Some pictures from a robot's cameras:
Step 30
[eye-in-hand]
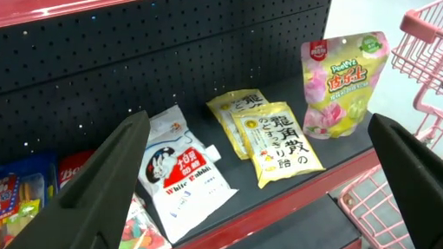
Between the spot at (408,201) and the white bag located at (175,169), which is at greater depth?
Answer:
The white bag located at (175,169), by depth.
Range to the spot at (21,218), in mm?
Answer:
452 mm from the camera.
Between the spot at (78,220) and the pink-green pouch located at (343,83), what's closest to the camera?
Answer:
The spot at (78,220), by the look of it.
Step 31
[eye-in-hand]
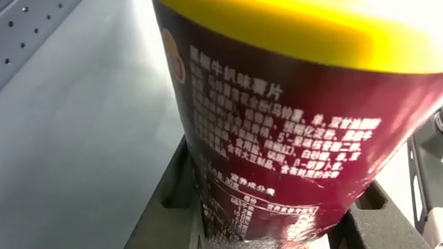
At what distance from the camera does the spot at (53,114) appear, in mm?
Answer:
It's 269 mm away.
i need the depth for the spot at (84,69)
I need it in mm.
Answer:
Looks like 307 mm.
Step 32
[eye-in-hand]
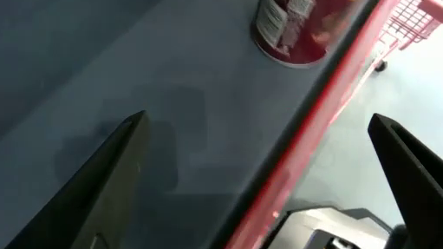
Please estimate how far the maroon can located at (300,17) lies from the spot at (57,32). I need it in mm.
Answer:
approx 166 mm
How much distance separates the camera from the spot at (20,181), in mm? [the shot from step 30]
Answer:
The spot at (20,181) sits about 502 mm away.
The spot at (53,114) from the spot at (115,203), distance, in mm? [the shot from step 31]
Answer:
Approximately 111 mm.
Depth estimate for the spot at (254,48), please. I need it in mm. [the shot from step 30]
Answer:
634 mm or so.
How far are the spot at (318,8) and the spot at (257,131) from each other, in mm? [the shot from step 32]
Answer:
Just about 82 mm.
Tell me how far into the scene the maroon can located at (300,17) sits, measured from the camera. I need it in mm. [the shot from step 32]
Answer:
Maybe 172 mm.
